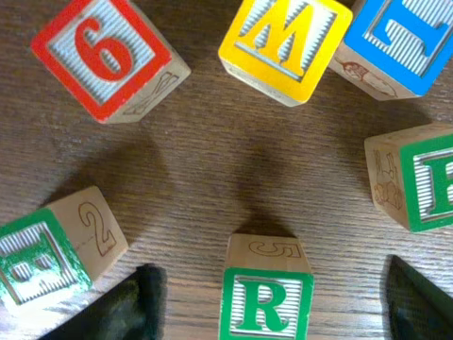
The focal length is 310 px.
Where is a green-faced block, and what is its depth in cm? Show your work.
Position in the image: (24, 251)
Edges: (10, 223), (49, 302)
Size in pixels = √((49 − 10)² + (302 − 223)²) = 88 px
Physical size ≈ 2.9 cm
Depth = focal length × physical size / size in pixels = 310 × 2.9 / 88 = 10.2 cm
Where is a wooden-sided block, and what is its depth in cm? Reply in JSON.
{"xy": [430, 161], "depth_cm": 9.5}
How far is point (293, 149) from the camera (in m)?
0.125
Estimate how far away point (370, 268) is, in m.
0.135
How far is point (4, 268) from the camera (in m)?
0.098
